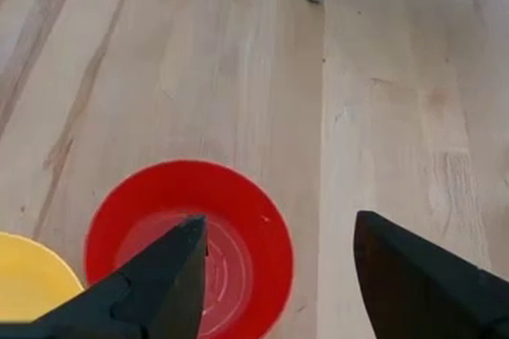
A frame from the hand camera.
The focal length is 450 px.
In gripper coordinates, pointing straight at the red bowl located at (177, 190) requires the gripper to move down.
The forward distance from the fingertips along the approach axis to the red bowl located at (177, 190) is 171mm.
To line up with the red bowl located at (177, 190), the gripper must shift left.
